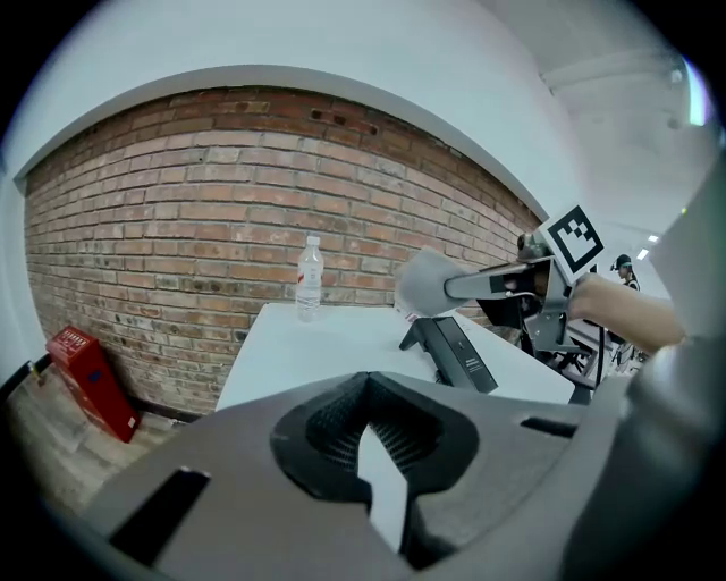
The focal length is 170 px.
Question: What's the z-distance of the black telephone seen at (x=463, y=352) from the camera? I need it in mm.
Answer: 312

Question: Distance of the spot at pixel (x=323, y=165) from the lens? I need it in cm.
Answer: 45.7

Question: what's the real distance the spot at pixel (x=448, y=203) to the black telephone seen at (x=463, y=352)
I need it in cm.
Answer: 60.2

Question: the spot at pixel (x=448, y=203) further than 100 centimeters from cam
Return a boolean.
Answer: False

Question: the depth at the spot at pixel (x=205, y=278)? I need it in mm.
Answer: 437

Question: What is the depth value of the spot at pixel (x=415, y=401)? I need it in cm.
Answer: 6.9

